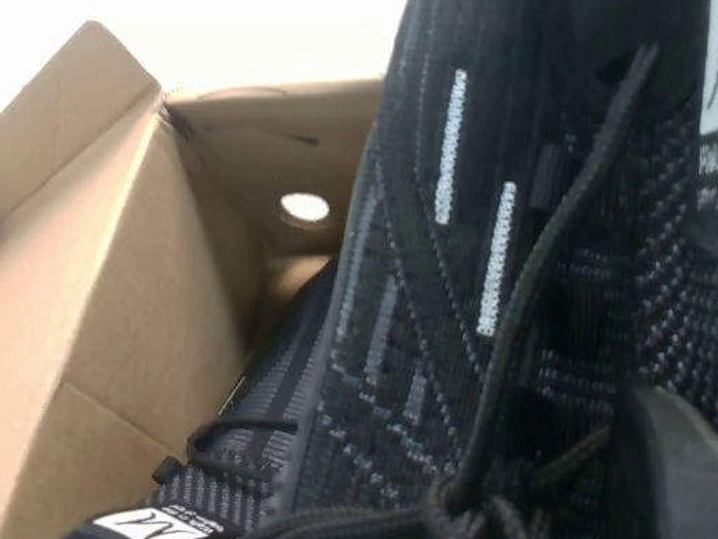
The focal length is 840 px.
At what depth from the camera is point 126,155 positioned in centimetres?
35.6

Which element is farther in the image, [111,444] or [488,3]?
[111,444]

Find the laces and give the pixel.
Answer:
(501, 353)

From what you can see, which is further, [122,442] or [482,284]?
[122,442]

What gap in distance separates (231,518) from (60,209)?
181 millimetres

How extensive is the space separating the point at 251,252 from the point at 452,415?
29.9cm

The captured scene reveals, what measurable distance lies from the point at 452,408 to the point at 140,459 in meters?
0.231

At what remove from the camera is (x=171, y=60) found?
59.7 centimetres

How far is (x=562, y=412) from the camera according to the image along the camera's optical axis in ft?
0.410

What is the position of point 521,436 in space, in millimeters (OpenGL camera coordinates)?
(24, -25, -124)

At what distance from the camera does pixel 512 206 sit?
0.445 feet

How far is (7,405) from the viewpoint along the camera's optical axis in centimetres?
31.9

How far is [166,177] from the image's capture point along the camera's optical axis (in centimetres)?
35.9

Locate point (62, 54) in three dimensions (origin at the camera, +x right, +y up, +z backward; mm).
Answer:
(-126, 91, -363)

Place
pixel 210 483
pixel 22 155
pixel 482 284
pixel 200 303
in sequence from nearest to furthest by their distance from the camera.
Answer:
pixel 482 284 → pixel 210 483 → pixel 200 303 → pixel 22 155

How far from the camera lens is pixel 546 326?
0.129 metres

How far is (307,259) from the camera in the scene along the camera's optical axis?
0.436 metres

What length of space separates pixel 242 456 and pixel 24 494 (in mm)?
77
